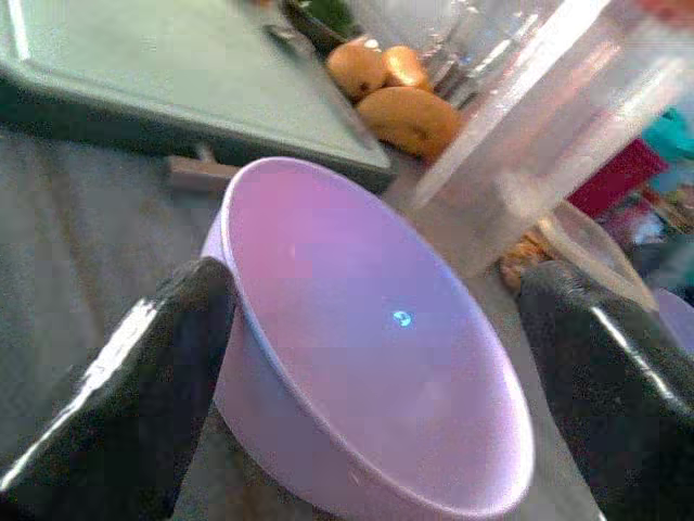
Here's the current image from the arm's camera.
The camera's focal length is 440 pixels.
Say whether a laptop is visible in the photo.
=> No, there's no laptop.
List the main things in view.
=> A light purple bowl, two black gripper fingers, a pale green board or tray, some orange-brown rounded items, a clear plastic container and assorted colourful clutter.
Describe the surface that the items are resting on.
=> The items rest on a dull grey surface with some brownish streaks.
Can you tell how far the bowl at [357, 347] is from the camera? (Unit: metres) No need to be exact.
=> Roughly 0.20 m.
